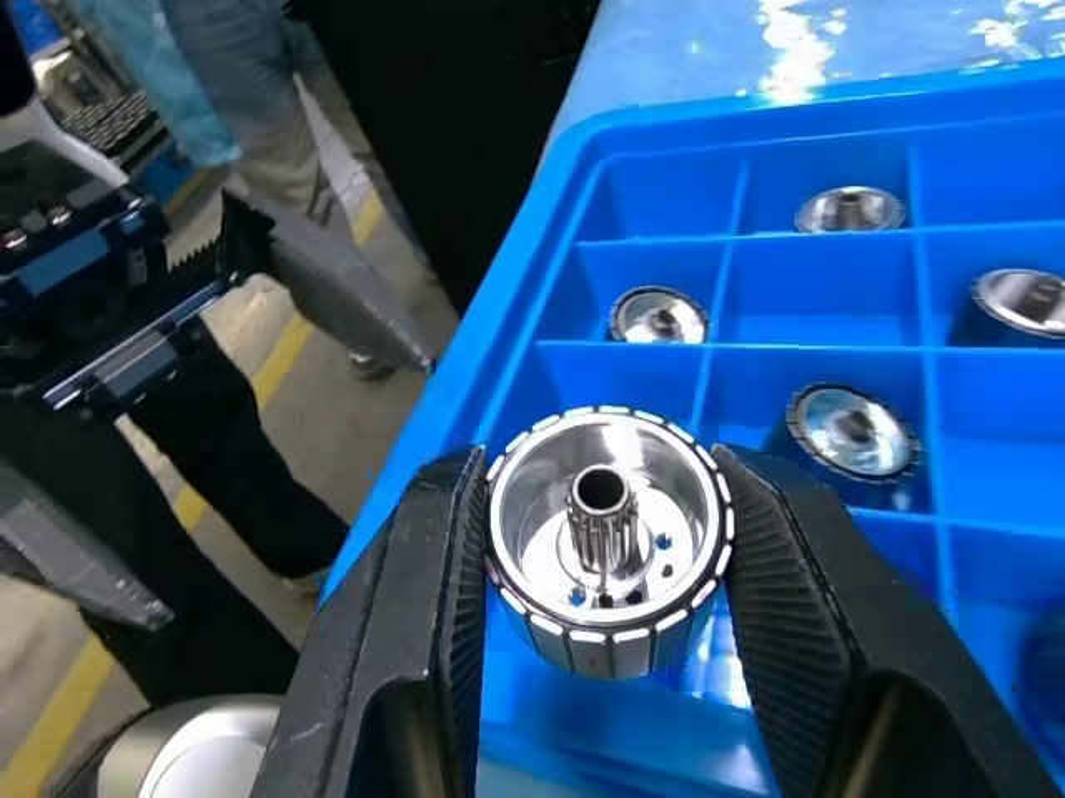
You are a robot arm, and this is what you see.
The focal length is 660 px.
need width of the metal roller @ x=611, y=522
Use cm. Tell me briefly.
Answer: Looks like 3.2 cm.
